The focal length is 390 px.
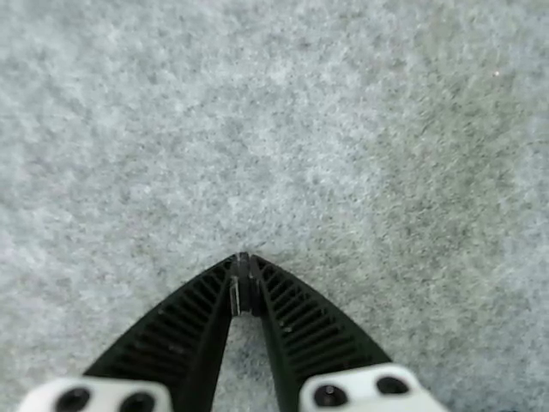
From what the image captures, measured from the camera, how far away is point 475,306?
15.7cm

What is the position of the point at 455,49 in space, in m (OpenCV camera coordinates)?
(0.070, -0.056, 0.143)

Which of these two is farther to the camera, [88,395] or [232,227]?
[232,227]

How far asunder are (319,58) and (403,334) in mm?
114

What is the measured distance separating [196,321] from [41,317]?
95 millimetres

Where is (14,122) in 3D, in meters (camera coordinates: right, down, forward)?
(-0.094, -0.030, 0.147)

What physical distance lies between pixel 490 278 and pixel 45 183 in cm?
17.7

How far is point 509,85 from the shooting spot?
0.145m

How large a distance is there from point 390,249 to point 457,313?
3.9 centimetres

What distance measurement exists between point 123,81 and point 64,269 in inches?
3.03

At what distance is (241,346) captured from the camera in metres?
0.159

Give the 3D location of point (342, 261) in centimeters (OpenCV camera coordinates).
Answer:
(3.1, 2.3, 15.5)

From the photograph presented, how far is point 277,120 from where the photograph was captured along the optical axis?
0.147m

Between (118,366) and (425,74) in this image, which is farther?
(425,74)

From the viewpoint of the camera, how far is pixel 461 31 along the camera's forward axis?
0.467 ft

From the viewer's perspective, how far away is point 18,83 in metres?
0.145

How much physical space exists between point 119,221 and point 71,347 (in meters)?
0.057

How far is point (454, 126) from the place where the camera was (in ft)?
0.483

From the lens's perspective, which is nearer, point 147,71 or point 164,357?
point 164,357

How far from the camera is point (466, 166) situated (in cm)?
14.9

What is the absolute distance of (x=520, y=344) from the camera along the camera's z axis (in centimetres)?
16.0
